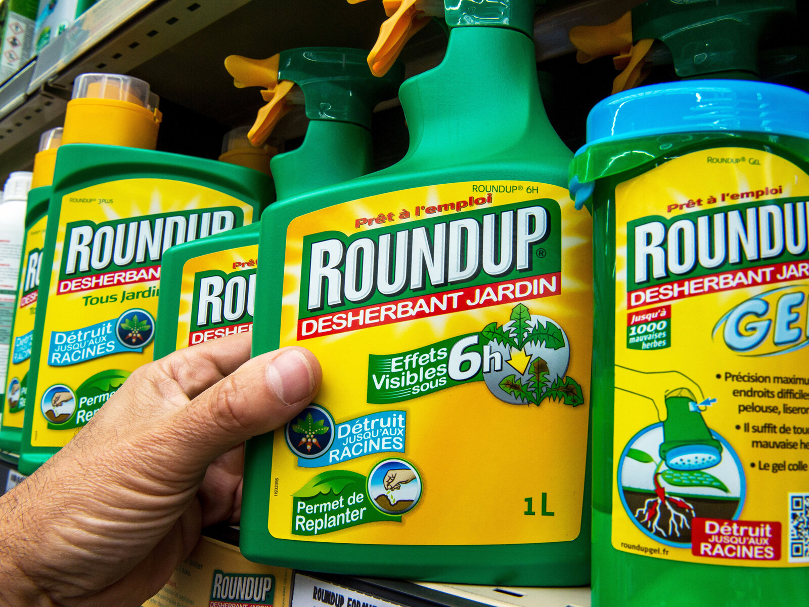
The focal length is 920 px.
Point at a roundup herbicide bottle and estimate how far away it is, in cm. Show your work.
Location: (113, 252)
Edges: (29, 473), (155, 96)
Apparent span = sqrt((155 - 29)^2 + (473 - 96)^2) = 397 px
True span ≈ 21.5 cm
Distance from the camera = focal length * true span / apparent span = 920 * 21.5 / 397 = 49.8 cm
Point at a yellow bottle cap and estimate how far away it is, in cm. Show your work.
Location: (113, 112)
Edges: (67, 108), (162, 117)
Apparent span = sqrt((162 - 67)^2 + (117 - 108)^2) = 95 px
True span ≈ 5.5 cm
Distance from the camera = focal length * true span / apparent span = 920 * 5.5 / 95 = 53.3 cm
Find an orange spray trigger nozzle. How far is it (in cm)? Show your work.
Location: (614, 47)
Edges: (578, 26), (645, 71)
Apparent span = sqrt((645 - 578)^2 + (71 - 26)^2) = 81 px
True span ≈ 3.5 cm
Distance from the camera = focal length * true span / apparent span = 920 * 3.5 / 81 = 39.8 cm
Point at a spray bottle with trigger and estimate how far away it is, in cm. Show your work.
Location: (293, 176)
Edges: (162, 356), (356, 49)
Apparent span = sqrt((356 - 162)^2 + (356 - 49)^2) = 363 px
True span ≈ 18.4 cm
Distance from the camera = focal length * true span / apparent span = 920 * 18.4 / 363 = 46.6 cm
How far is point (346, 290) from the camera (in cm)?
36.7
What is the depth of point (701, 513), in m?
0.285
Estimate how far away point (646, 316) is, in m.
0.300
